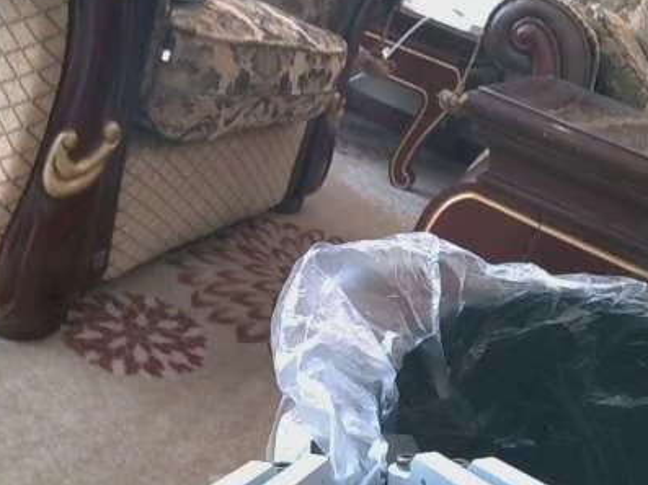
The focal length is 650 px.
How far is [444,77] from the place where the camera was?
1.902 m

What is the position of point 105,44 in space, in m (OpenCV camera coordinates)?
(-0.243, -0.218, 0.734)

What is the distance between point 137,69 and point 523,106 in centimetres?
45.7

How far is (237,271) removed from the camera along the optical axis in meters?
1.219

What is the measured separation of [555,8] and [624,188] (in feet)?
4.106

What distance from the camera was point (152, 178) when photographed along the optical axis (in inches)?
37.64

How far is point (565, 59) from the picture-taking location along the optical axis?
5.577ft

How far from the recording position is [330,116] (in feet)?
4.829

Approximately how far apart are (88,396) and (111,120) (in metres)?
0.344

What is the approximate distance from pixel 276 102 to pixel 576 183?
22.19 inches

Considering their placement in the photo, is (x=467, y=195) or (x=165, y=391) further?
(x=165, y=391)

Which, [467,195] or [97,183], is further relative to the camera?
[97,183]

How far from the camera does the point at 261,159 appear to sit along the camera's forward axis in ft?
4.182

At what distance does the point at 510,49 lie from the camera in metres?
1.747

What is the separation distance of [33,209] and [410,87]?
4.584 ft

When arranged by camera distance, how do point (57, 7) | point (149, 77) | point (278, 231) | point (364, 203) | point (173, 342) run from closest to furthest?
point (57, 7) → point (149, 77) → point (173, 342) → point (278, 231) → point (364, 203)

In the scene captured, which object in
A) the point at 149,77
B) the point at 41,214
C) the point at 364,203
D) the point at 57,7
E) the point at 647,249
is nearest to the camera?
the point at 647,249

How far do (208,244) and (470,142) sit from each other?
1.367 m

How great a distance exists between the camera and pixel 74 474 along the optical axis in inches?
26.98

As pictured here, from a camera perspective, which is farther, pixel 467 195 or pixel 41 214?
pixel 41 214

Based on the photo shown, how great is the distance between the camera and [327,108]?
131.9 centimetres

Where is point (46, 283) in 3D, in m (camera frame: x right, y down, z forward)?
(-0.353, 0.053, 0.815)

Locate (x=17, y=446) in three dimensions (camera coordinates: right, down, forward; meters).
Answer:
(-0.340, 0.226, 0.692)
